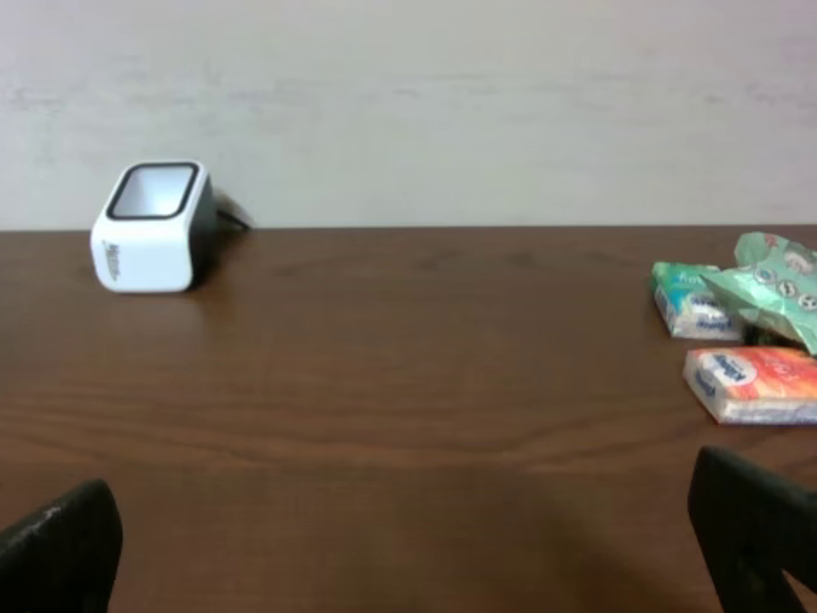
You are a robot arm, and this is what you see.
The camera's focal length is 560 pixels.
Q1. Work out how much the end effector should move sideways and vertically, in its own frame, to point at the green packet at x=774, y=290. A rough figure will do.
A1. 0.25 m right, 0.07 m down

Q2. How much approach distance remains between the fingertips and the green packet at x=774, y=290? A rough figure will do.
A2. 0.27 m

